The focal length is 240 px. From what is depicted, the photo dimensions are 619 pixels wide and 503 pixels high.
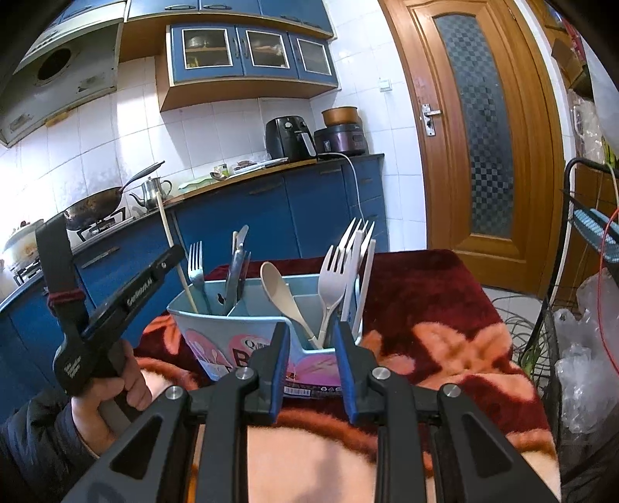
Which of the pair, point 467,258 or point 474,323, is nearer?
point 474,323

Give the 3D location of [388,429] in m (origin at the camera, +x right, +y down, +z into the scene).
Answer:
(0.022, 0.045, 0.053)

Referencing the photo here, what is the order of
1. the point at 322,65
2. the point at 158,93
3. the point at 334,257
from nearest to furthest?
the point at 334,257 < the point at 158,93 < the point at 322,65

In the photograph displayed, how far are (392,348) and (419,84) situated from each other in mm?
1298

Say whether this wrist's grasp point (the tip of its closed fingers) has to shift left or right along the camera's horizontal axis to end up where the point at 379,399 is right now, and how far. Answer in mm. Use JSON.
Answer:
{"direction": "right", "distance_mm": 23}

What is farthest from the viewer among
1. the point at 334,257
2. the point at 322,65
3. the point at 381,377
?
the point at 322,65

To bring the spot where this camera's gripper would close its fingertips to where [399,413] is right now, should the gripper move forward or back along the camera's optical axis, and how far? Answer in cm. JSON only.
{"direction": "back", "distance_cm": 7.1}

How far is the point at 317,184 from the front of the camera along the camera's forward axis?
104.5 centimetres

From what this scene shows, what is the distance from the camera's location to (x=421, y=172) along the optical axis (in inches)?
47.16

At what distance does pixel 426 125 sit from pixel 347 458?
1.34 meters

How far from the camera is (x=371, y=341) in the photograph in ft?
0.86

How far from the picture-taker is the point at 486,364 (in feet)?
0.62

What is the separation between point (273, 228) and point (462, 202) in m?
0.98

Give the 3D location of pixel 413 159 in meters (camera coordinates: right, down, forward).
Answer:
(0.608, -0.640, 1.198)

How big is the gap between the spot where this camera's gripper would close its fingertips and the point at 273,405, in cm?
6.3

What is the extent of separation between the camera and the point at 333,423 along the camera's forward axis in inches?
6.98

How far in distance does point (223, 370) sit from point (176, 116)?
1318 mm

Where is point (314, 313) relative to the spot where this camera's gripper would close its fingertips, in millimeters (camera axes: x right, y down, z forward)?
(3, 8, 102)

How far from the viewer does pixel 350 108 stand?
1.15 meters

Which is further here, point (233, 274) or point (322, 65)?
point (322, 65)

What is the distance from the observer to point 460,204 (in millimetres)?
1049

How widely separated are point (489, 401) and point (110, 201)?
1081 mm

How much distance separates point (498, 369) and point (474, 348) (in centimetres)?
4.1

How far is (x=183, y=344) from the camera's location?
12.58 inches

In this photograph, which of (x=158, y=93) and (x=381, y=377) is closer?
(x=381, y=377)

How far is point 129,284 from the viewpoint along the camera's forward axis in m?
0.13

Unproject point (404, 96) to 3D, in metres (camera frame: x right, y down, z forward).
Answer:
(0.543, -0.988, 1.020)
